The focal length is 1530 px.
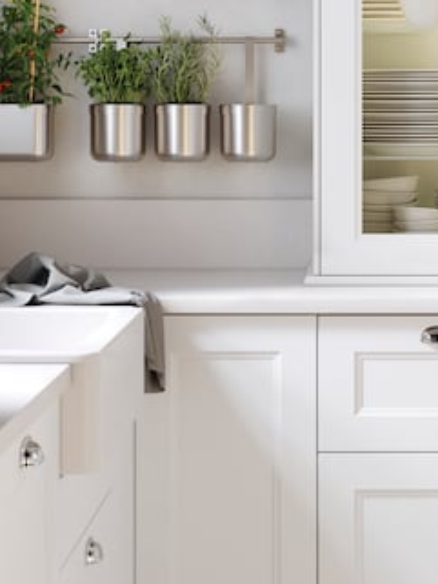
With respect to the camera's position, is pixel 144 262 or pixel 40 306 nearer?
pixel 40 306

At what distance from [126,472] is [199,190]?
825 mm

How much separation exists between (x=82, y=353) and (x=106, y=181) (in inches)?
52.7

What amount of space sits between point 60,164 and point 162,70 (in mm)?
314

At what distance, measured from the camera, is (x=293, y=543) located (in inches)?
114

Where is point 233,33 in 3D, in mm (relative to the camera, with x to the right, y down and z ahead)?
(33, -569, 3345)

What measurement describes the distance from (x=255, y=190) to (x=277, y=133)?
5.3 inches

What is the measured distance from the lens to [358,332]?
2.86 meters

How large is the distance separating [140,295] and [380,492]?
589mm

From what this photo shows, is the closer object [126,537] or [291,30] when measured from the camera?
[126,537]

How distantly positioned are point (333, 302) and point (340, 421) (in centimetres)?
22

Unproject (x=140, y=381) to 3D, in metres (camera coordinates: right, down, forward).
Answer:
(-0.14, 0.16, 2.73)

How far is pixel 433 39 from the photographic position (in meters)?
3.00

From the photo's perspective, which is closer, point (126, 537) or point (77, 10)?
point (126, 537)

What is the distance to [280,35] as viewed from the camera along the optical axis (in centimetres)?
333

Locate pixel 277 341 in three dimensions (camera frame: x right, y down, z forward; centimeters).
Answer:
(11, 9, 285)

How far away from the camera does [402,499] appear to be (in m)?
2.90

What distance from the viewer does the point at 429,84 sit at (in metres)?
3.01

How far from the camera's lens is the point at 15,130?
3209mm

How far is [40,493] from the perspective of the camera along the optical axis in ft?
6.51

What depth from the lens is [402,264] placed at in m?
3.03
